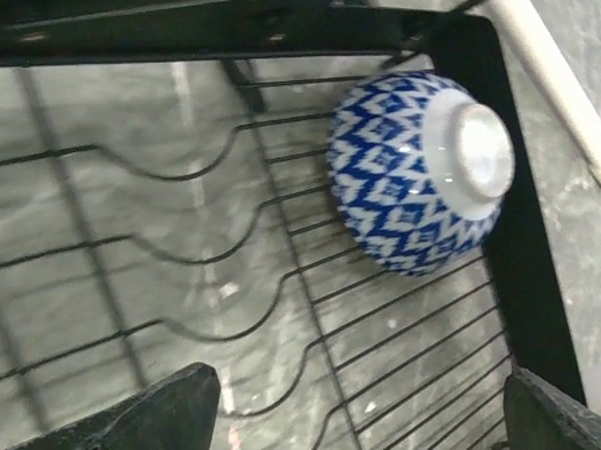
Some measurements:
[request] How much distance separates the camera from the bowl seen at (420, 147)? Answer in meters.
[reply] It's roughly 0.280 metres from the lens.
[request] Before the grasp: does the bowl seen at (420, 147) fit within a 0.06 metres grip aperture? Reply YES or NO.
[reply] NO.
